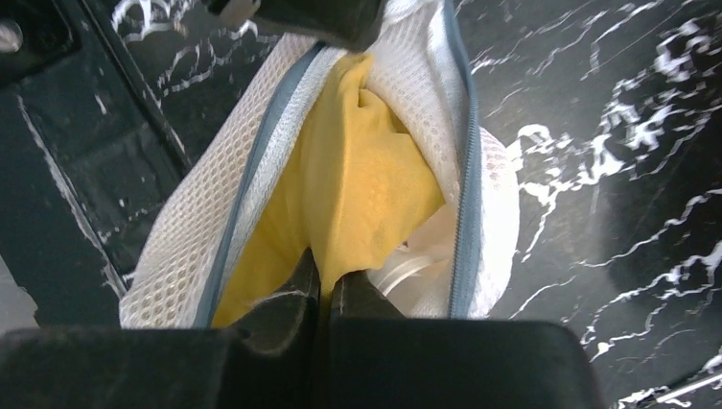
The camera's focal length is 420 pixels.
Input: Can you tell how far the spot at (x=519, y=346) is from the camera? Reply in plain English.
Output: Looking through the camera, the spot at (x=519, y=346) is about 3.3 cm away.
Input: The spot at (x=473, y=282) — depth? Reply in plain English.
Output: The z-distance from the camera to the spot at (x=473, y=282) is 12.6 cm.
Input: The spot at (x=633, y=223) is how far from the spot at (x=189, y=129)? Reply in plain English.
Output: The distance from the spot at (x=189, y=129) to the spot at (x=633, y=223) is 30.0 cm.
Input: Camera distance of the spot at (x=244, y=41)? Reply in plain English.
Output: In camera coordinates, the spot at (x=244, y=41) has a depth of 26.7 cm.
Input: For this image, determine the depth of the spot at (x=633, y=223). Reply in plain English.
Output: The spot at (x=633, y=223) has a depth from the camera of 28.2 cm.
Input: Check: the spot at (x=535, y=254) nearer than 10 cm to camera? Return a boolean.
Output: False
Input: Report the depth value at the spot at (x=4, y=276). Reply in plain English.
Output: The spot at (x=4, y=276) has a depth from the camera of 25.0 cm.
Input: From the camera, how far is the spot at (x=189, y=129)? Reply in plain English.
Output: The spot at (x=189, y=129) has a depth from the camera of 26.2 cm.
